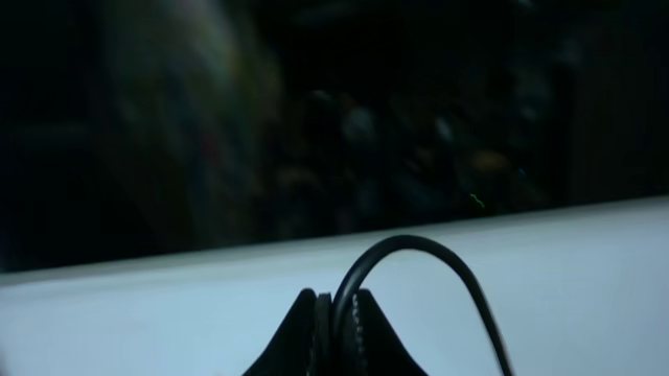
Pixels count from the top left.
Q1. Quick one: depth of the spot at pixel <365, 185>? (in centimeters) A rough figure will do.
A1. 57 cm

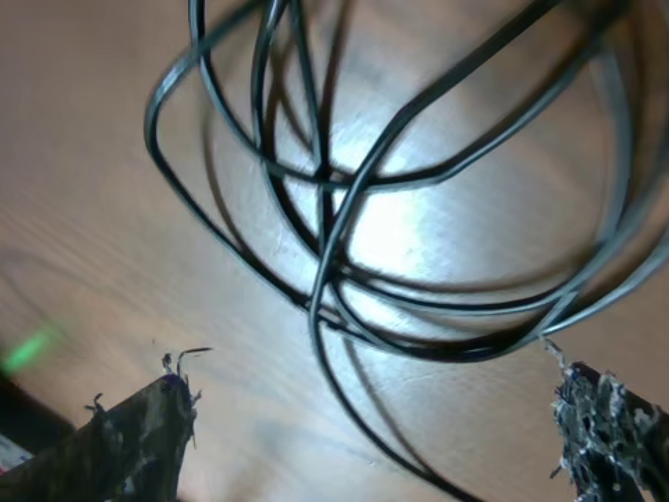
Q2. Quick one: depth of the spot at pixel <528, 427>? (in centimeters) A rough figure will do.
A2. 20 cm

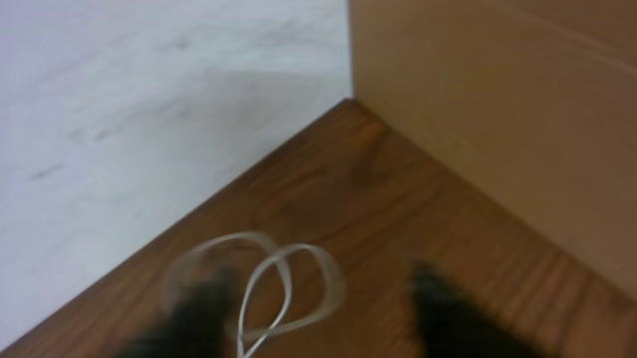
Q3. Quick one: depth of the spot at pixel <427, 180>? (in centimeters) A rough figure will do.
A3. 34 cm

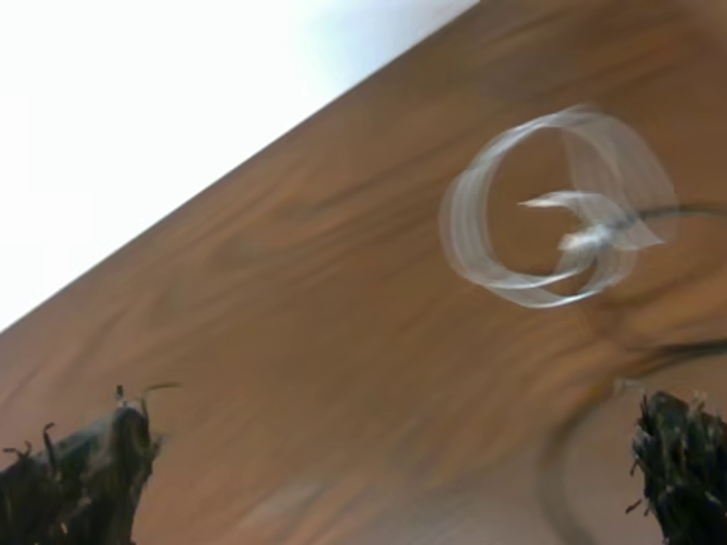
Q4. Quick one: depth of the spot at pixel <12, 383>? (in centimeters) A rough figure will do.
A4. 55 cm

